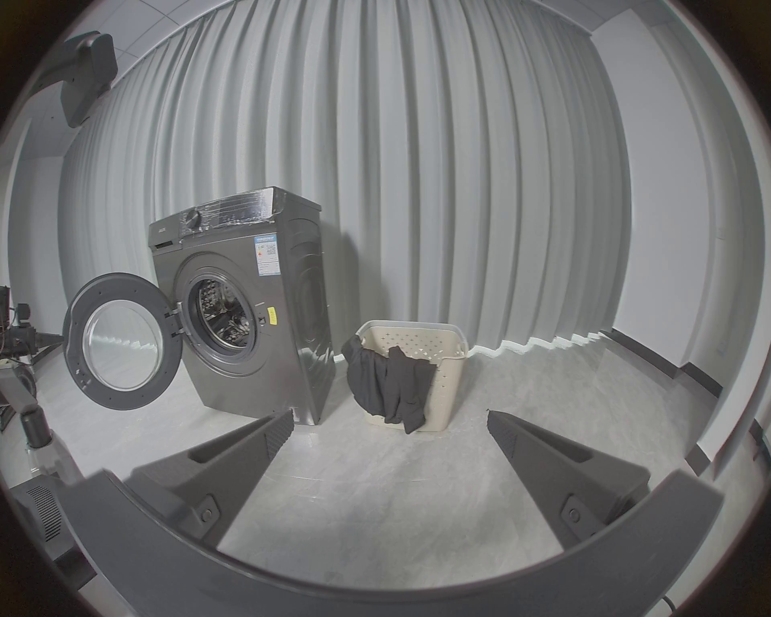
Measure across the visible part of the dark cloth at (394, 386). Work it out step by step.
True size ≈ 26.8 cm
Endpoints: (348, 364), (425, 401)
Size in the image = √((425 - 348)² + (401 - 364)²) = 85 px
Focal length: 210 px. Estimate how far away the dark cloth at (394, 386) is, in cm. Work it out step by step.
Depth = focal length · true size / size in the image = 210 · 26.8 / 85 = 66.2 cm
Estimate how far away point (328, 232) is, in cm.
101.4
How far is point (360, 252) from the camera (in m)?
1.02
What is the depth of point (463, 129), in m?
0.85
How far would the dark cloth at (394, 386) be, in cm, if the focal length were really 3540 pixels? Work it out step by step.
Depth = focal length · true size / size in the image = 3540 · 26.8 / 85 = 1116.1 cm
